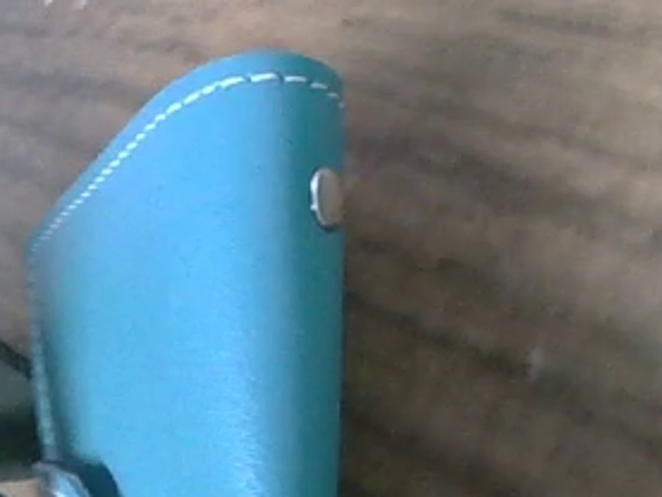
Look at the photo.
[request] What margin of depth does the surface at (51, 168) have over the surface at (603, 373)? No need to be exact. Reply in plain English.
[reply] By about 0.07 m.
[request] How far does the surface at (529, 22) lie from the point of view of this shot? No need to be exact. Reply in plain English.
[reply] The depth is 0.13 m.
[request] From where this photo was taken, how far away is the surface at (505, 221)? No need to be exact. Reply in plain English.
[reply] 0.13 m.
